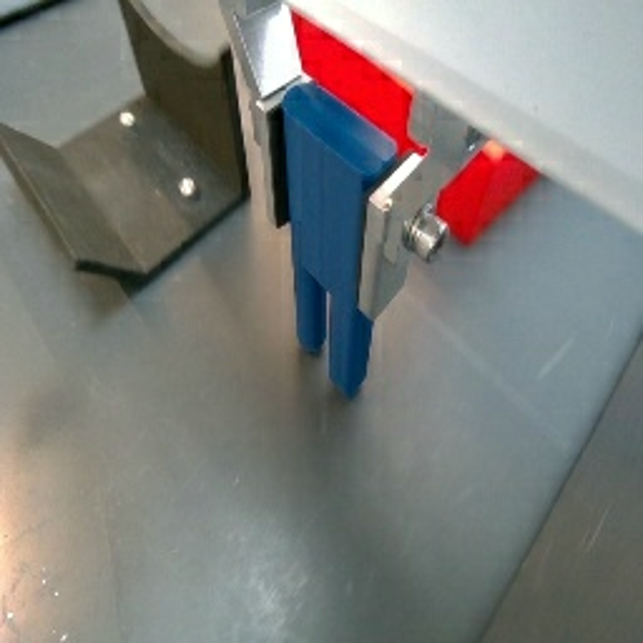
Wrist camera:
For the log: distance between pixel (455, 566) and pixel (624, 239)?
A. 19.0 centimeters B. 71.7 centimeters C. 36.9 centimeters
A
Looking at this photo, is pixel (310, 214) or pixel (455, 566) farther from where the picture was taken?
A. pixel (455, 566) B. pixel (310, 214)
A
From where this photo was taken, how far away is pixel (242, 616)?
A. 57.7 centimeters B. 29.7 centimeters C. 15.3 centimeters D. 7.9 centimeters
C
